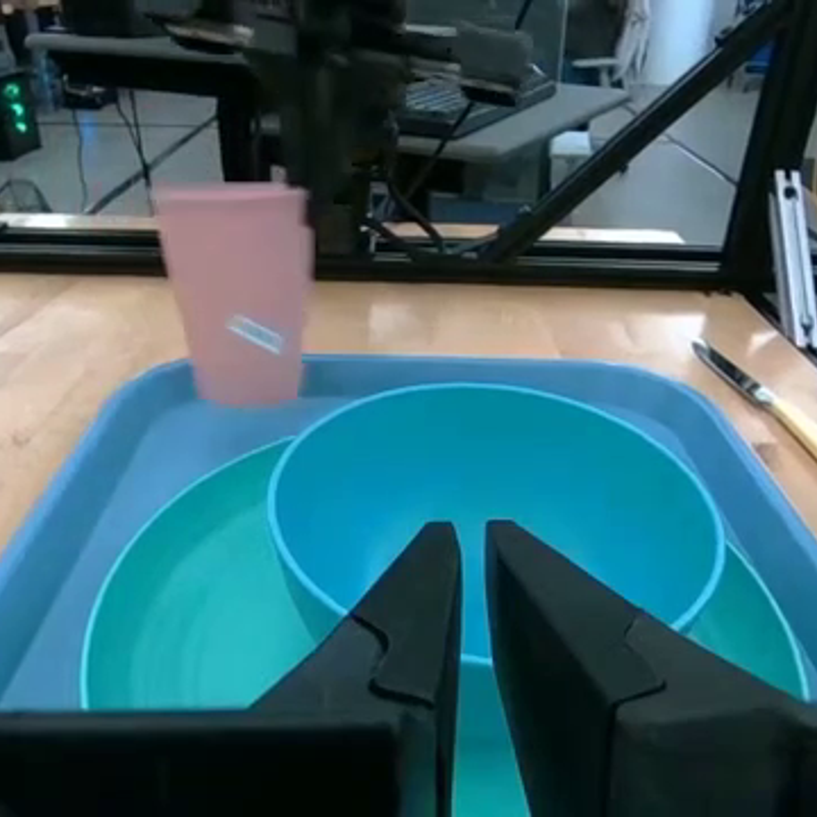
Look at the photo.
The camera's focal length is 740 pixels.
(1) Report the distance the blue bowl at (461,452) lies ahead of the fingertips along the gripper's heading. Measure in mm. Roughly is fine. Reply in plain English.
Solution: Estimated 162 mm.
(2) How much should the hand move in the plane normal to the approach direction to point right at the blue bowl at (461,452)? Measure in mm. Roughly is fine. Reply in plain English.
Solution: Move 15 mm to the right and 53 mm down.
